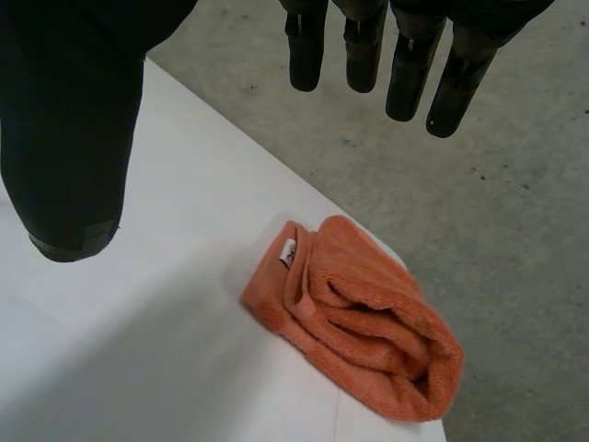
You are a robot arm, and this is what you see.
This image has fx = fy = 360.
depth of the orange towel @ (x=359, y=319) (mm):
308
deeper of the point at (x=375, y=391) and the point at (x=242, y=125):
point at (x=242, y=125)
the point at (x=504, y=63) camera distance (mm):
580
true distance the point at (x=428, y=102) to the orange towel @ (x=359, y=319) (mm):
458
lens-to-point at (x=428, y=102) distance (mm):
620
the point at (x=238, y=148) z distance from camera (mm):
610
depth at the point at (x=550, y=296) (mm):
688
